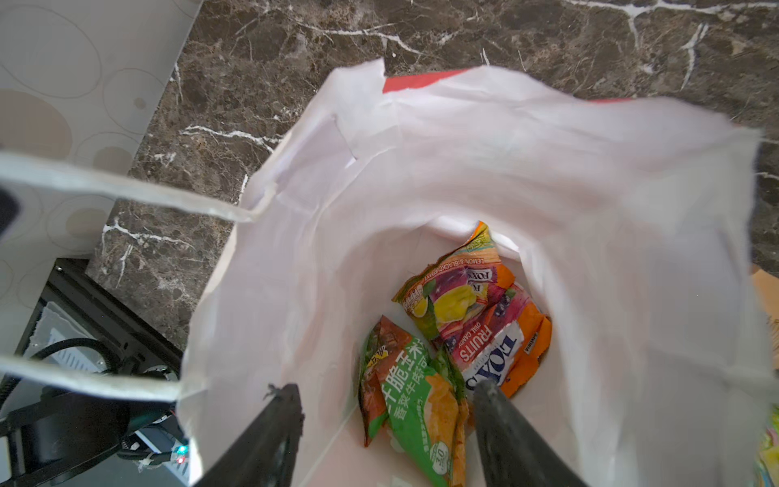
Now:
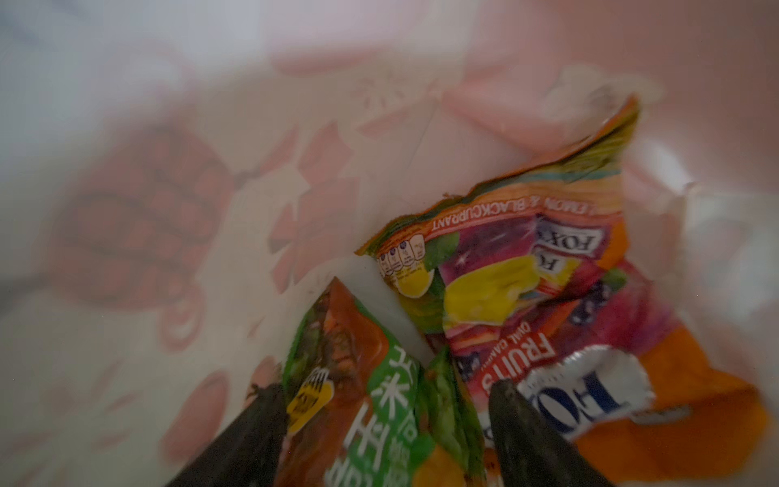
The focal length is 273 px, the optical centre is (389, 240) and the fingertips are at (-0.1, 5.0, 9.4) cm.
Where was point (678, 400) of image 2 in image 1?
[531, 331]
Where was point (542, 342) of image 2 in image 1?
[486, 329]
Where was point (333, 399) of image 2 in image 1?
[385, 357]
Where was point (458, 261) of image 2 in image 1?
[436, 290]
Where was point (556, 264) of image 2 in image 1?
[480, 288]
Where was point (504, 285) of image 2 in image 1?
[459, 299]
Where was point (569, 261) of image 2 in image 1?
[483, 285]
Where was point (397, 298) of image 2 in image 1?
[414, 321]
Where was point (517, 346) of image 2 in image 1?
[476, 334]
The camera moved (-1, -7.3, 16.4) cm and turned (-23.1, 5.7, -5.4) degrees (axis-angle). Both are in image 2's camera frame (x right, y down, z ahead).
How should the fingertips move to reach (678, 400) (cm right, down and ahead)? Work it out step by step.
In image 1: (531, 331)
Lens distortion: small
Without the rotation = (531, 331) rotated by (23.1, -5.7, 5.4) degrees = (488, 227)
Parallax in x = 488 - 678 = -190 px
Pixels from centre = 488 - 389 = 99 px
Depth = (focal length * move right - pixels from centre * move ahead) / parallax = (273 * (-1) - 99 * 16.4) / (-190) = (-273 - 1623.6) / (-190) = -1896.6 / (-190) = 10.0 cm
Right of the camera ≈ 10.7 cm
Down from the camera ≈ 5.5 cm
Offset = (right, down, depth) - fingertips = (10.7, 5.5, 10.0) - (-0.1, 5.0, 9.4) = (10.8, 0.5, 0.6) cm
Between the fingers? no
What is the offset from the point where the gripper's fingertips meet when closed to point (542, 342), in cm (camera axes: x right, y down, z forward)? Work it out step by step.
In image 1: (486, 329)
Lens distortion: small
Without the rotation = (486, 329) rotated by (23.1, -5.7, 5.4) degrees = (449, 222)
Parallax in y = 222 - 342 = -120 px
Pixels from centre = 222 - 240 = -18 px
Depth = (focal length * move down - pixels from centre * move ahead) / parallax = (273 * (-7.3) - (-18) * 16.4) / (-120) = (-1992.9 - (-295.2)) / (-120) = -1697.7 / (-120) = 14.1 cm
Right of the camera ≈ 7.9 cm
Down from the camera ≈ 5.0 cm
Offset = (right, down, depth) - fingertips = (7.9, 5.0, 14.1) - (-0.1, 5.0, 9.4) = (8.0, 0.0, 4.7) cm
Between the fingers? no
